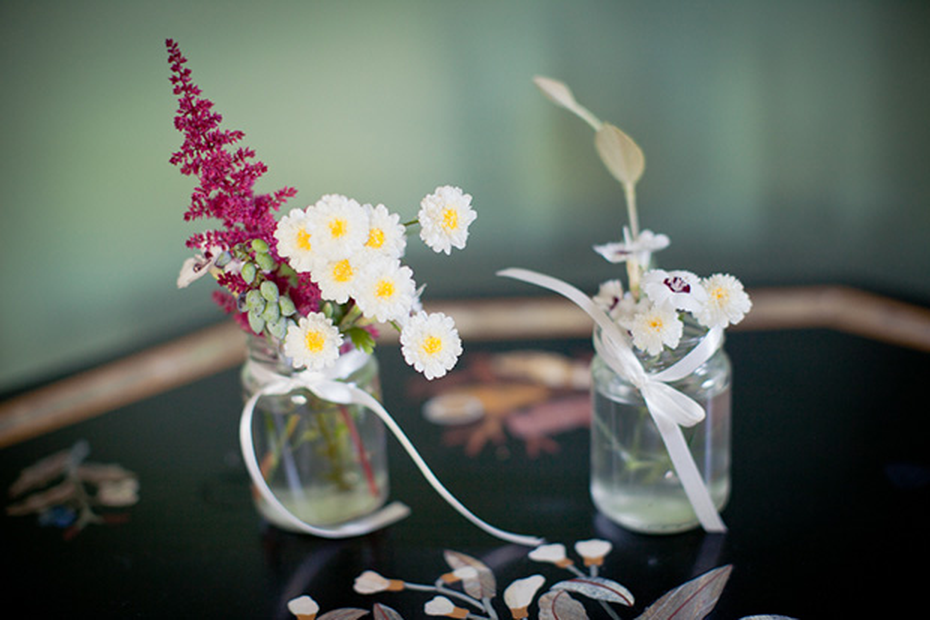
> How far should the jaws open to grab the mason jar with ribbon at (x=654, y=425)? Answer in a sentence.
The span of the mason jar with ribbon at (x=654, y=425) from edge to edge is 66 millimetres.
> Determine whether the pink astilbe spray at (x=228, y=192) is narrower than 24 millimetres. Return a boolean.
False
> Find the true width of the white flower cluster at (x=371, y=273). Answer in a sentence.
Side to side, the width of the white flower cluster at (x=371, y=273) is about 74 millimetres.
> What is the maximum extent of the pink astilbe spray at (x=228, y=192)? Answer in a sentence.
In the real world, the longest dimension of the pink astilbe spray at (x=228, y=192) is about 123 millimetres.
> Depth reading at the ribbon tail at (x=435, y=479)? Answer in a sentence.
As far as I can tell, the ribbon tail at (x=435, y=479) is 576 millimetres from the camera.
> Distance between the white satin ribbon at (x=365, y=400) and the mason jar with ribbon at (x=654, y=425) please
Answer in a sentence.
From the white satin ribbon at (x=365, y=400) to the mason jar with ribbon at (x=654, y=425) it is 129 millimetres.
> Actual length of the mason jar with ribbon at (x=654, y=425), please. Answer in a sentence.
The estimate for the length of the mason jar with ribbon at (x=654, y=425) is 130 millimetres.
